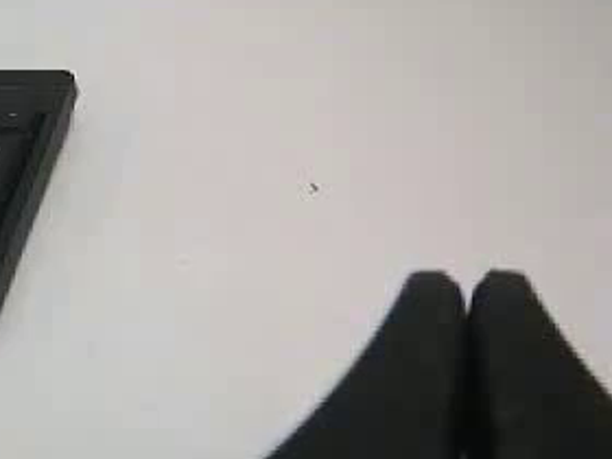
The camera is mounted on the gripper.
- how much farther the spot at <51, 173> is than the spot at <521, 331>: 13.4 in
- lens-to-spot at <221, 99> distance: 18.8 in
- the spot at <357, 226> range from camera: 16.1 in
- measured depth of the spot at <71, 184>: 17.1 in
